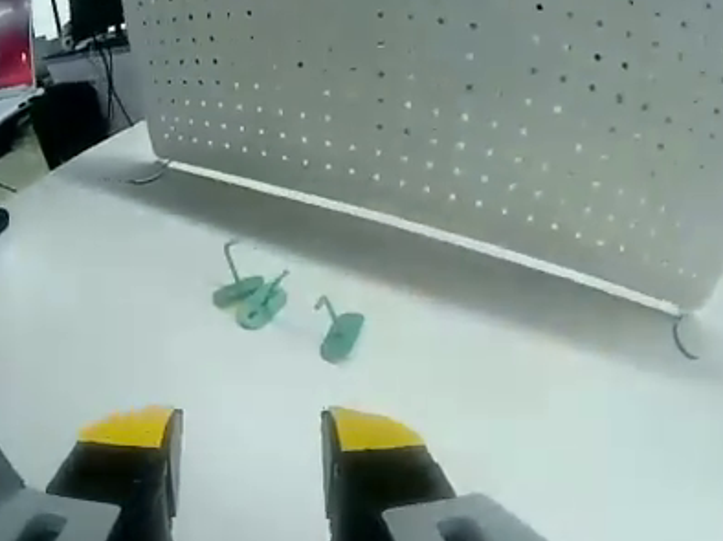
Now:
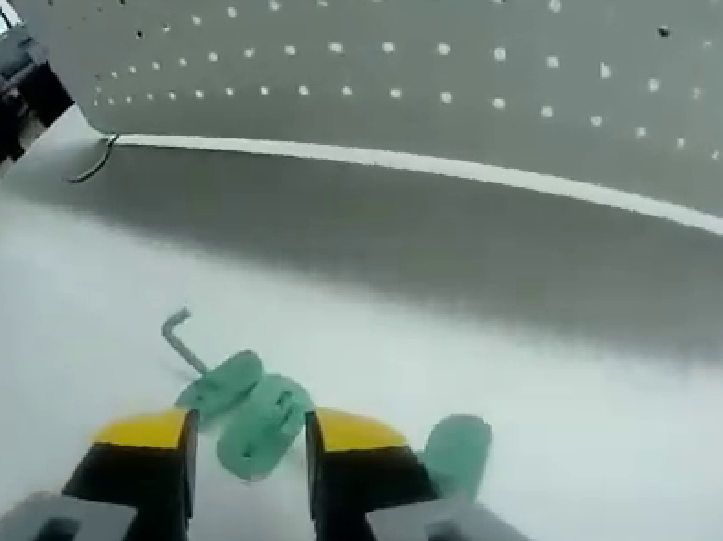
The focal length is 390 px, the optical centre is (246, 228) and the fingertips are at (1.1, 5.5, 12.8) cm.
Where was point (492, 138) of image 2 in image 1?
[438, 213]
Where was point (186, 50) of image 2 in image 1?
[247, 123]
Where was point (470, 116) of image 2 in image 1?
[424, 199]
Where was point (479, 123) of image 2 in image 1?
[430, 204]
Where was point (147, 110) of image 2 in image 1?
[204, 151]
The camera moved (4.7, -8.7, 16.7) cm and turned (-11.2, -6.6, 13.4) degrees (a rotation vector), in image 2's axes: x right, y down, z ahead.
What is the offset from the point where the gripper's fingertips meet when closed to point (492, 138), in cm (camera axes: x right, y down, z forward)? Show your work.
In image 1: (438, 213)
Lens distortion: too large to triangulate
Estimated depth ≈ 15.8 cm
Right of the camera ≈ 12.0 cm
Down from the camera ≈ -4.4 cm
Offset = (right, down, depth) − fingertips = (12.0, -4.4, 15.8) − (1.1, 5.5, 12.8) = (10.9, -9.9, 3.0) cm
Is that point where the fingertips would close? no
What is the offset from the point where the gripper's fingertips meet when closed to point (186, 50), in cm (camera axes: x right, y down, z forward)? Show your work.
In image 1: (247, 123)
Lens distortion: significant, but it mostly cancels in the depth
Corrected for the turn = (247, 123) rotated by (11.2, 6.6, -13.4) degrees = (258, 33)
Disparity in x = 258 − 186 = 72 px
Pixels from centre = 258 − 246 = 12 px
Depth = (focal length × move right − pixels from centre × move ahead) ÷ disparity = (390 × 4.7 − 12 × 16.7) ÷ 72 = (1833 − 200.4) ÷ 72 = 1632.6 ÷ 72 = 22.7 cm
Right of the camera ≈ -3.8 cm
Down from the camera ≈ -11.3 cm
Offset = (right, down, depth) − fingertips = (-3.8, -11.3, 22.7) − (1.1, 5.5, 12.8) = (-4.9, -16.8, 9.9) cm
Is that point where the fingertips would close? no
